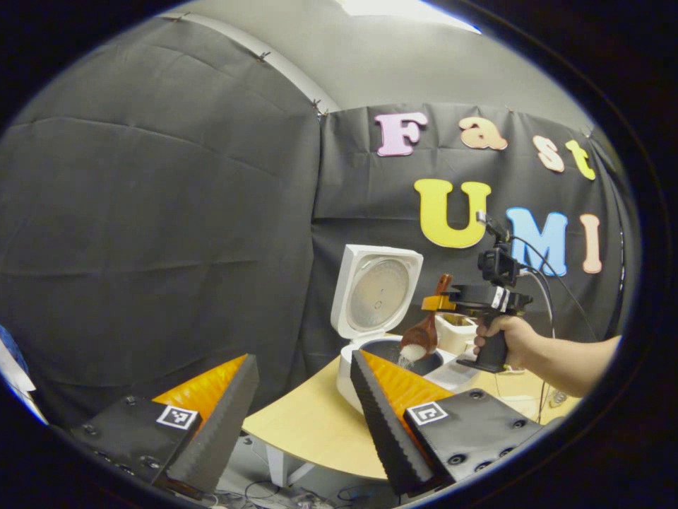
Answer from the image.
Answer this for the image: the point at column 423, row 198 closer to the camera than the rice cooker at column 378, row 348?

No

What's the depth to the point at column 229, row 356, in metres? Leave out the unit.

0.709

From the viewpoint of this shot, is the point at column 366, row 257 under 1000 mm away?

Yes

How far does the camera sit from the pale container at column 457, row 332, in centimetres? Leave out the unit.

62.4

